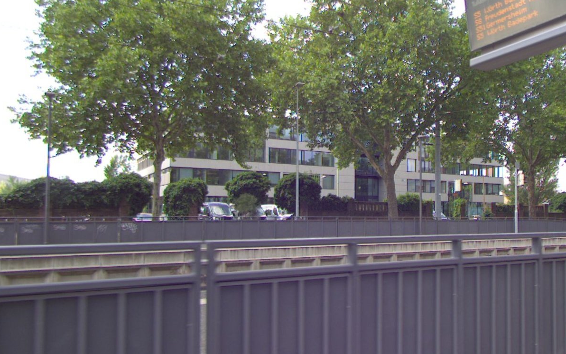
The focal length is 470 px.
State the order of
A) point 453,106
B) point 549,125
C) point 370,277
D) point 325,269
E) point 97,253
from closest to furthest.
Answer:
1. point 370,277
2. point 97,253
3. point 325,269
4. point 453,106
5. point 549,125

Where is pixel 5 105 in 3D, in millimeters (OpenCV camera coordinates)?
(-12392, -3049, 22454)

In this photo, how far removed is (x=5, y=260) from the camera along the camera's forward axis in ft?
35.8

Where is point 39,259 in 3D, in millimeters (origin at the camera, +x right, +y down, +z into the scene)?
(-5567, 1844, 11212)

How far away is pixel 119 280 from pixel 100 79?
10403 mm

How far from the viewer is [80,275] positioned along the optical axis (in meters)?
11.5

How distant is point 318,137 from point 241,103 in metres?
5.39

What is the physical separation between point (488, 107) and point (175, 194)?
2425cm

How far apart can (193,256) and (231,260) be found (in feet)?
3.51

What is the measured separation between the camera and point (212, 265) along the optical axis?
12.8 metres

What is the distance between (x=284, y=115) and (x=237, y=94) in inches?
342

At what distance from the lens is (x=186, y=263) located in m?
12.5

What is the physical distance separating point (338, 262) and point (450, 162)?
3514 cm

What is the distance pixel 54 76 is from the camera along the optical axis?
21903 millimetres

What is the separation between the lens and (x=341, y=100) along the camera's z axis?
2628 centimetres

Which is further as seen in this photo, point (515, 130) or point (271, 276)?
point (515, 130)

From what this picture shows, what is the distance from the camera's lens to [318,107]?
27563 millimetres

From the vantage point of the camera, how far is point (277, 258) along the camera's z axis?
1370 centimetres

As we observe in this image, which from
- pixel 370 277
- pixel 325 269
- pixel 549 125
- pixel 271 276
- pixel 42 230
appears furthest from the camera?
pixel 549 125

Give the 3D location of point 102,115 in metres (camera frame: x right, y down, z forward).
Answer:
(-8.43, -2.75, 23.08)

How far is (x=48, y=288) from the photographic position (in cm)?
1038

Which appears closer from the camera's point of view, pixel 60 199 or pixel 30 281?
pixel 30 281

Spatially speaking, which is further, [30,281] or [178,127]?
[178,127]
